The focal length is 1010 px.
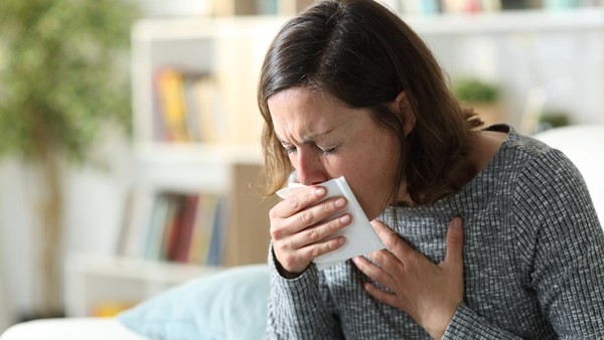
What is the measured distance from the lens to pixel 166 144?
378 centimetres

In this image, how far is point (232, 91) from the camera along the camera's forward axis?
3539 mm

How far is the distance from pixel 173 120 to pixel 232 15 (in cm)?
47

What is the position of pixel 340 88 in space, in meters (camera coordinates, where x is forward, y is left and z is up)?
(1.37, -0.05, 0.11)

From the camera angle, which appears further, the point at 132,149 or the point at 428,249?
the point at 132,149

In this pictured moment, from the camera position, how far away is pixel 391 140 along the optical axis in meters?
1.43

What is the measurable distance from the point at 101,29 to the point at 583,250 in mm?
3050

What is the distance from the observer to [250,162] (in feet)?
11.5

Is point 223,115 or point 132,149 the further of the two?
point 132,149

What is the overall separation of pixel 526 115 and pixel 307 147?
2020mm

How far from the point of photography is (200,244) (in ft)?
12.3

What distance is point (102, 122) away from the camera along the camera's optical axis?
4.24 m

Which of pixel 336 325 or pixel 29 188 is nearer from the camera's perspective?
pixel 336 325

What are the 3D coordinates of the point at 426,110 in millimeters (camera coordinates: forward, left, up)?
(1439, -176, 85)

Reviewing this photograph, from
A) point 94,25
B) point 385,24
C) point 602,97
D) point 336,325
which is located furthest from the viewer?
point 94,25

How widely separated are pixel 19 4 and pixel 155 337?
2453mm

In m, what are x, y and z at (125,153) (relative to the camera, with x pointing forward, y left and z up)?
(4.36, 0.76, 0.07)

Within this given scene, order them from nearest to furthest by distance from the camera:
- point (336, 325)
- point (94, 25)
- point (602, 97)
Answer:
1. point (336, 325)
2. point (602, 97)
3. point (94, 25)

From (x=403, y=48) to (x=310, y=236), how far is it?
1.00 feet

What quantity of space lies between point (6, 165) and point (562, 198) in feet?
11.3

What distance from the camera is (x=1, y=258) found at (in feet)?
14.8

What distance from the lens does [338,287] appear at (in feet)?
5.49

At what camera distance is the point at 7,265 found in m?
4.58
